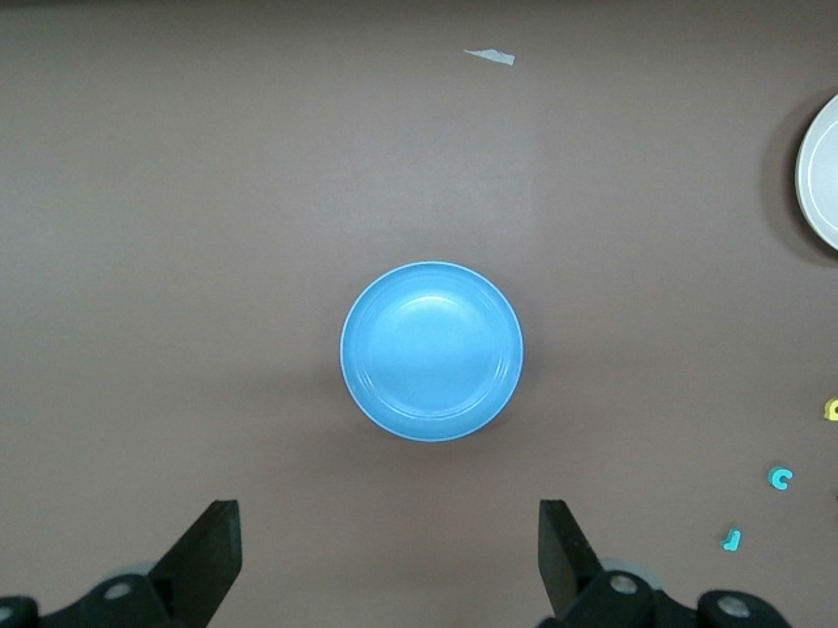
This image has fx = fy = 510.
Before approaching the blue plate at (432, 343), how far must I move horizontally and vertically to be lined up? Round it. Right by 2 centimeters, up by 0 centimeters
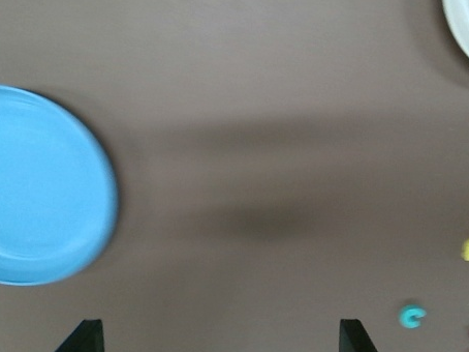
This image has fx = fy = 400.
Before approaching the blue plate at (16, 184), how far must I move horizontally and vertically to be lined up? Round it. Left by 22 centimeters, up by 3 centimeters
